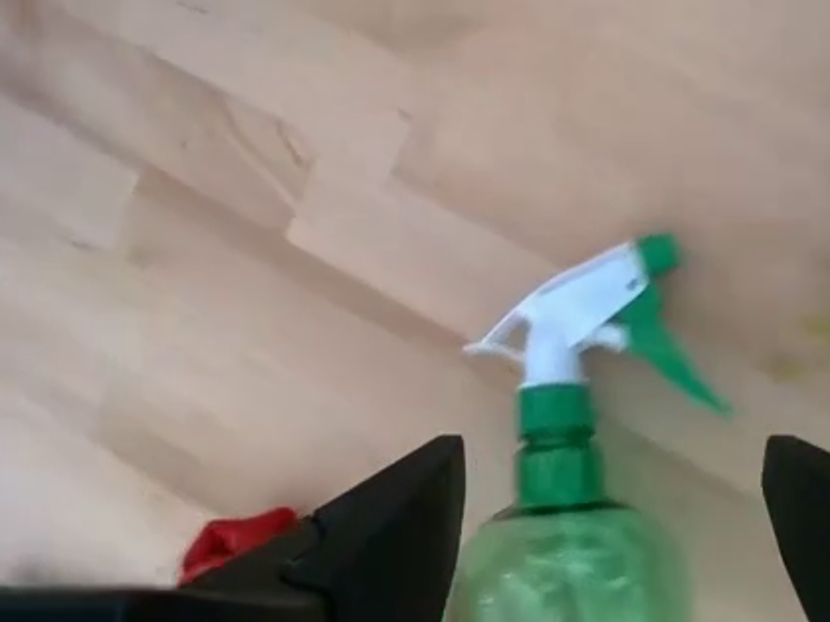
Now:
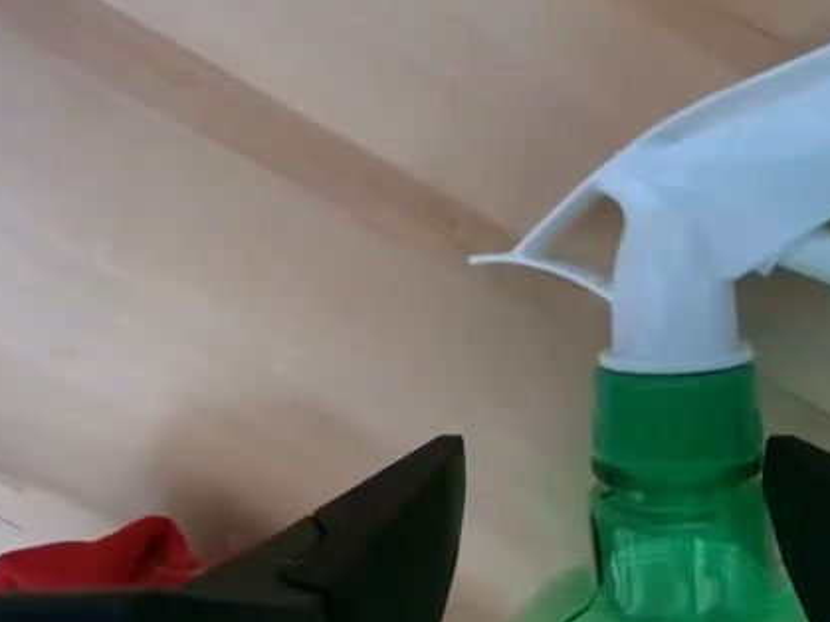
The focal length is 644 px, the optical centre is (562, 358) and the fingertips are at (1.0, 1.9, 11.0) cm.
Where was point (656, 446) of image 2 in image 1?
[545, 418]
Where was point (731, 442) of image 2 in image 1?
[574, 414]
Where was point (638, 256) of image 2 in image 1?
[536, 338]
